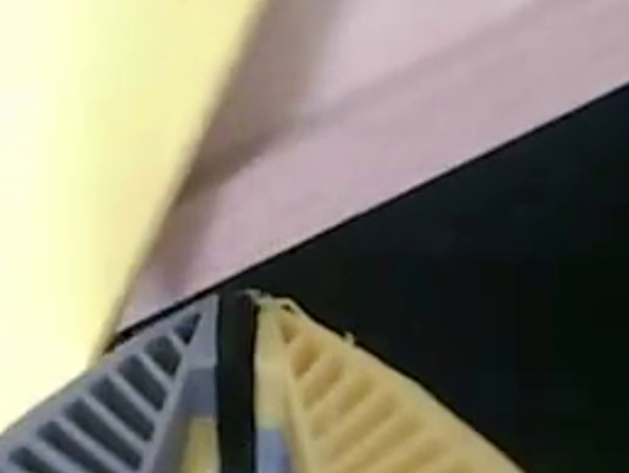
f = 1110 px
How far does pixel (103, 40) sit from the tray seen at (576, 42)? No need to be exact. 0.05 metres
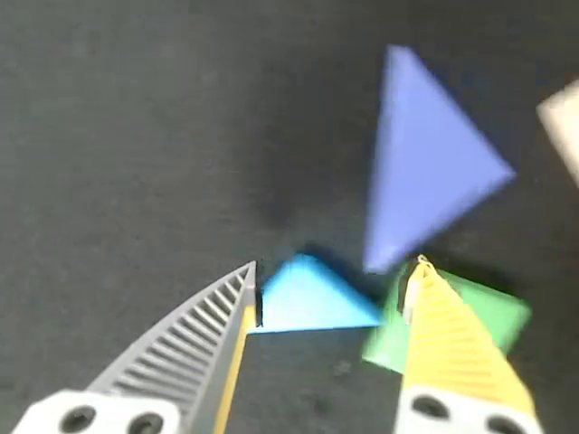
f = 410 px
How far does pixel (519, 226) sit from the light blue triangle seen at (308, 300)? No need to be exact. 0.07 metres
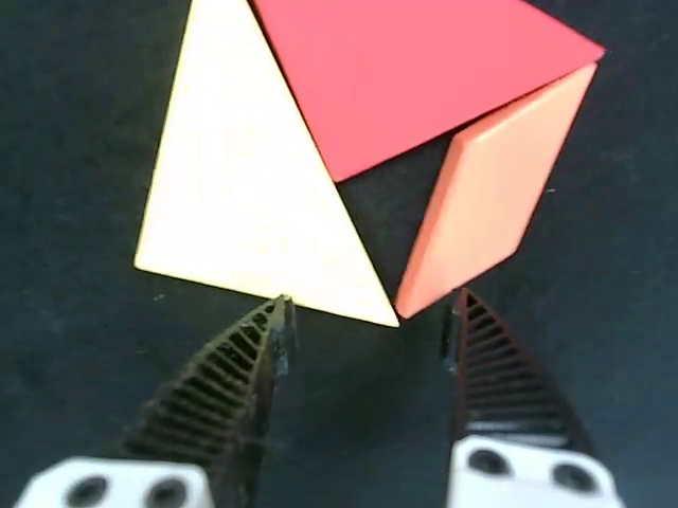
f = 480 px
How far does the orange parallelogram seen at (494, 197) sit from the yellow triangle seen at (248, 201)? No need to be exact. 0.06 metres
